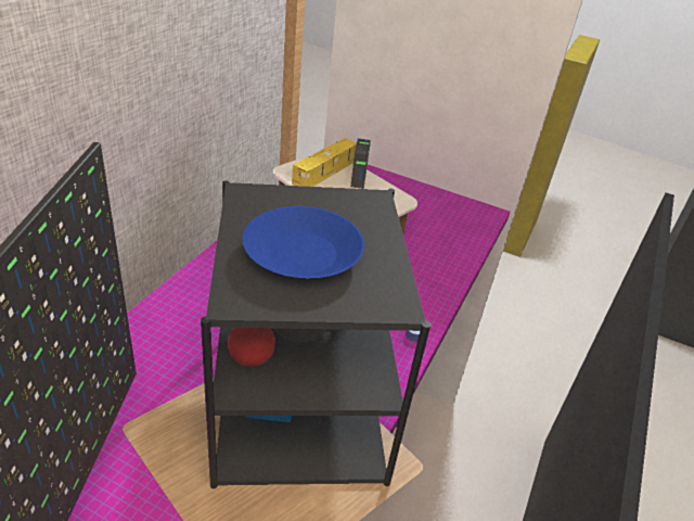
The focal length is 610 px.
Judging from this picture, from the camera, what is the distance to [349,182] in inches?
52.70

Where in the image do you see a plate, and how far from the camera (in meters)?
[303, 242], 0.821 meters

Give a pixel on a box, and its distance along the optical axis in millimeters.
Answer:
[323,163], 1303 millimeters

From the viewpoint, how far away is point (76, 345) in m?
0.664

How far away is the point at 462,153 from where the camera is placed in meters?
1.564

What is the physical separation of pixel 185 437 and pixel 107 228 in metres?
0.394

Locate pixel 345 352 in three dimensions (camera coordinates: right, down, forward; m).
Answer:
(-0.002, 0.133, 0.894)

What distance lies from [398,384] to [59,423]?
0.429 metres

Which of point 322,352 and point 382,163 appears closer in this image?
point 322,352

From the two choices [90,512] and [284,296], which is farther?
[90,512]

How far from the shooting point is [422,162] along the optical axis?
162.9 cm

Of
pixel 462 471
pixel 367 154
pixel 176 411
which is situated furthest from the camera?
pixel 462 471

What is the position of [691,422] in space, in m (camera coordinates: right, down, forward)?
(1.175, 0.553, 2.098)

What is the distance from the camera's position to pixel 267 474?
2.957 feet

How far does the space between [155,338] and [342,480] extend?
0.434 meters

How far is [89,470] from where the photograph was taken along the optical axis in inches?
29.51

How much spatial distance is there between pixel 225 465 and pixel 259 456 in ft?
0.172

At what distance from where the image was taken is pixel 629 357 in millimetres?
1068

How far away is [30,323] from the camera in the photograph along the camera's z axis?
56.0cm
